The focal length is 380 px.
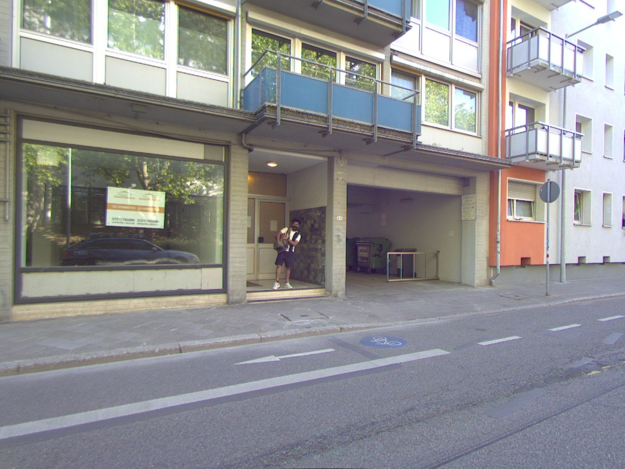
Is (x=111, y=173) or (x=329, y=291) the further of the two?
(x=111, y=173)

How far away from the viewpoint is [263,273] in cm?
1130

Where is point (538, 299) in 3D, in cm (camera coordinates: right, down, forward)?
(592, 164, 986)

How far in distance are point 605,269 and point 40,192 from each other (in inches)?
822

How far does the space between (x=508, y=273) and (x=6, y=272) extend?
43.8 ft

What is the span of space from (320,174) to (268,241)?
267 centimetres

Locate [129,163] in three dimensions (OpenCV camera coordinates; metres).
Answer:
(-4.10, -1.54, 8.79)

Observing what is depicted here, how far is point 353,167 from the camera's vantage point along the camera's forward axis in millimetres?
10456

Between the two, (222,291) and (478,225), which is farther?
(478,225)

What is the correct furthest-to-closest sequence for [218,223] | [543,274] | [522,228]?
1. [543,274]
2. [522,228]
3. [218,223]

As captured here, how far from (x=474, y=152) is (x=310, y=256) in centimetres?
533

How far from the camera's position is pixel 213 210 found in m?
8.81

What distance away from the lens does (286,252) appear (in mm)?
9307

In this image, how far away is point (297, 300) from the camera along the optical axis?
28.4 feet

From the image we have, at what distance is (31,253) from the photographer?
36.1 ft

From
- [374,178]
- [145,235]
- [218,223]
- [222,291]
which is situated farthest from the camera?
[145,235]

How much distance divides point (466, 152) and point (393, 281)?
417 cm

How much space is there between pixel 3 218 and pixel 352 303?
658 cm

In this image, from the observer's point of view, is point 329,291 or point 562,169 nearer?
point 329,291

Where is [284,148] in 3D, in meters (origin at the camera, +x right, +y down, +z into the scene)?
(-0.64, -1.93, 9.04)

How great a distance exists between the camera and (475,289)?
36.0ft

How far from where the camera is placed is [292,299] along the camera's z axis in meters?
8.77

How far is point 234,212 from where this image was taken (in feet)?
27.4
